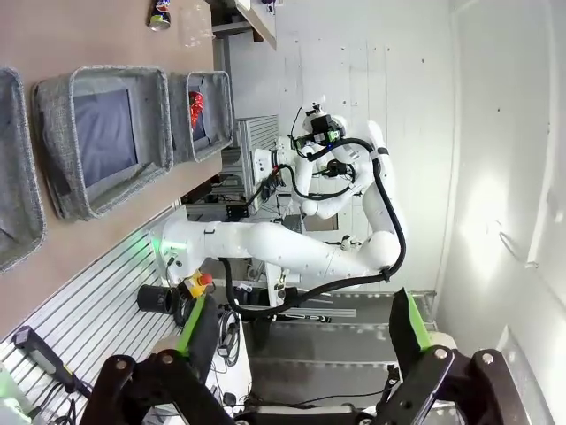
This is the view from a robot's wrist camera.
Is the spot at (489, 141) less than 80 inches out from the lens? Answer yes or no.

No.

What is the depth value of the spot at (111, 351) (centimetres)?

It's roughly 70.2 centimetres from the lens.

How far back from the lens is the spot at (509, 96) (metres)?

The spot at (509, 96) sits about 2.048 metres away.

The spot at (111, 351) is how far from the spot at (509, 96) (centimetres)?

It comes to 298.5 centimetres.

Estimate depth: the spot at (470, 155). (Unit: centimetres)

296.0 centimetres from the camera.

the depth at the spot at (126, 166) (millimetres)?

Its depth is about 580 millimetres.

